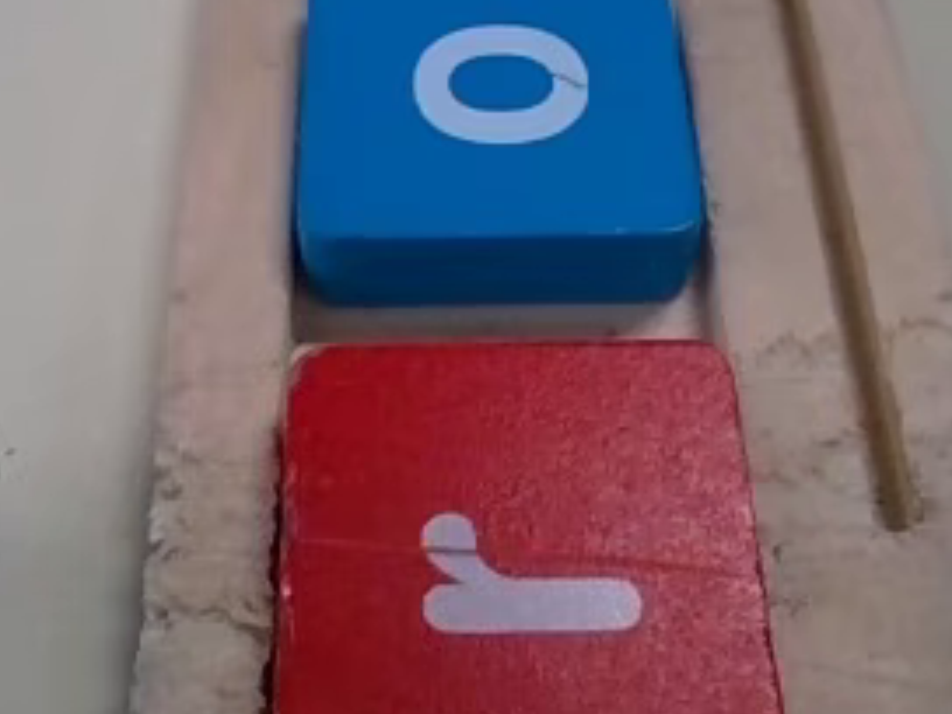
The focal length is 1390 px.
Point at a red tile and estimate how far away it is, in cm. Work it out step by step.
Position in the image: (523, 600)
Opposite edges: (281, 579), (761, 579)
Size in the image = 761 − 281 = 480 px
Real size ≈ 3.1 cm
Distance from the camera = focal length × real size ÷ size in the image = 1390 × 3.1 ÷ 480 = 9.0 cm
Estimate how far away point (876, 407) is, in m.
0.10
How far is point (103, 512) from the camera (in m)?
0.10
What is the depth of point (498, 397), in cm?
9.7
